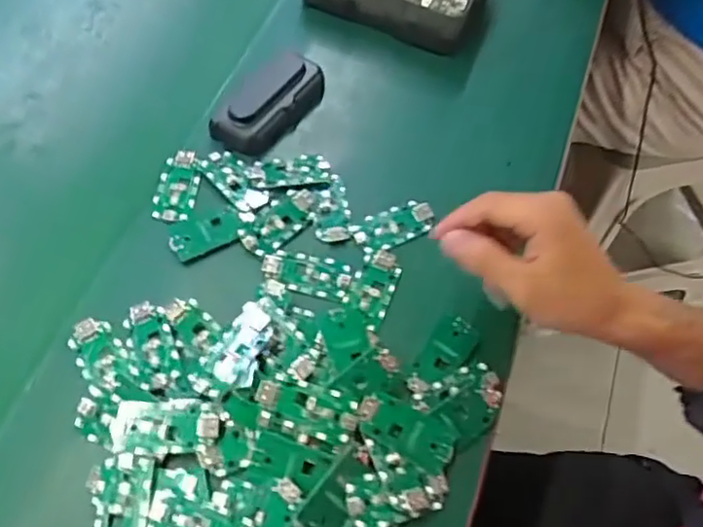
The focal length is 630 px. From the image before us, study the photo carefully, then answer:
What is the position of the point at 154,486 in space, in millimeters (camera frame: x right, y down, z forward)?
(-119, 135, 380)

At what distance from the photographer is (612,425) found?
116.1 cm

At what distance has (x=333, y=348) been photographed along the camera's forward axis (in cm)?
42.5

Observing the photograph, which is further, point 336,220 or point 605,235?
point 605,235

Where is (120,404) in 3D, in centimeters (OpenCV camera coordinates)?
(-14.6, 8.9, 39.7)

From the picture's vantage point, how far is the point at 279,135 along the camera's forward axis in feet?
1.73

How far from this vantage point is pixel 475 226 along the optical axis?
399 millimetres

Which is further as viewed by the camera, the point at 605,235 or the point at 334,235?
the point at 605,235

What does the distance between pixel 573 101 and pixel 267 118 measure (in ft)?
1.15

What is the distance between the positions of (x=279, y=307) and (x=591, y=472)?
1.259 ft

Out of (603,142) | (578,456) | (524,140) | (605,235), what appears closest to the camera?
(578,456)

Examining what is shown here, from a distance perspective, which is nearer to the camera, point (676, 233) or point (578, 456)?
point (578, 456)

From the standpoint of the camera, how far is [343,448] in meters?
0.40

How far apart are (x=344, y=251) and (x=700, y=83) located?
1.801 feet

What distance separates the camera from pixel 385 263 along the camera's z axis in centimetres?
47.0

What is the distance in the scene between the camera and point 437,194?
0.78 metres

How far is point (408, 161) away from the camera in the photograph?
2.398 feet

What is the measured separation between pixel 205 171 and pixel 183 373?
170 millimetres

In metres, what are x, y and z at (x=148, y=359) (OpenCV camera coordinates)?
(-0.135, 0.064, 0.420)

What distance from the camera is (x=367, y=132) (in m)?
0.69

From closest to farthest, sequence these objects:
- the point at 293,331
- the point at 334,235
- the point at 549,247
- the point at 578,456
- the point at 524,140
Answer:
the point at 549,247 < the point at 293,331 < the point at 334,235 < the point at 578,456 < the point at 524,140

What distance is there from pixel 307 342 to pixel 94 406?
0.14m

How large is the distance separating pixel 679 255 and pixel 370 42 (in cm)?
110.5
